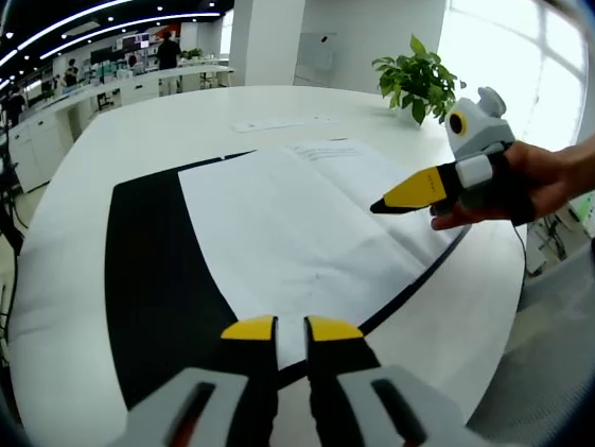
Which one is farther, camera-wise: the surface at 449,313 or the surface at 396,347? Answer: The surface at 449,313
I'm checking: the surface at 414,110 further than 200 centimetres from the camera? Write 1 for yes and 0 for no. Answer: 0
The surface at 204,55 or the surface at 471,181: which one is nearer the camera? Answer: The surface at 471,181
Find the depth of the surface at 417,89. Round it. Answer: 65 centimetres
